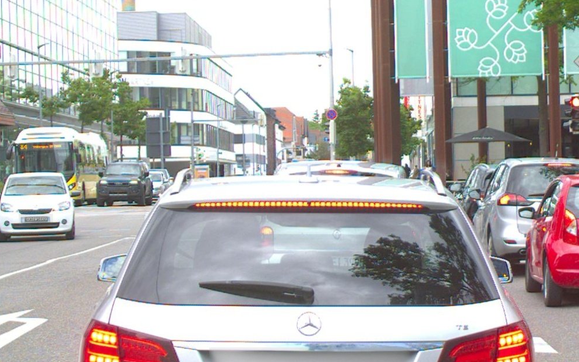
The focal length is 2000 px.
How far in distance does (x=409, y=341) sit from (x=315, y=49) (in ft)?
228

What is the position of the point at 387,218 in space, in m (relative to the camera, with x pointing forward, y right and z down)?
(7.37, 0.36, 0.14)

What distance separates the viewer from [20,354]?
16.0 meters

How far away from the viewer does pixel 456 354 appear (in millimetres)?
7004

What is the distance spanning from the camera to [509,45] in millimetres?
75664

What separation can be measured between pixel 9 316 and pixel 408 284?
1317cm

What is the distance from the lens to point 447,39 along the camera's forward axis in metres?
75.8

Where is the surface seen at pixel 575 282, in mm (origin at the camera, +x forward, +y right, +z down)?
(21331, 3074, 1083)

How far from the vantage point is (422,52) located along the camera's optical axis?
75821 mm

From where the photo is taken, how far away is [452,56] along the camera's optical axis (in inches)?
2974

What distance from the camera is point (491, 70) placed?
2980 inches

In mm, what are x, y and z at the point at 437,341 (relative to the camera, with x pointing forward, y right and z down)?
(7053, 523, 565)

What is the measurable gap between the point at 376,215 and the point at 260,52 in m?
69.3

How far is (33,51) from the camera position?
76944 mm

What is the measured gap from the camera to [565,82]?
2980 inches
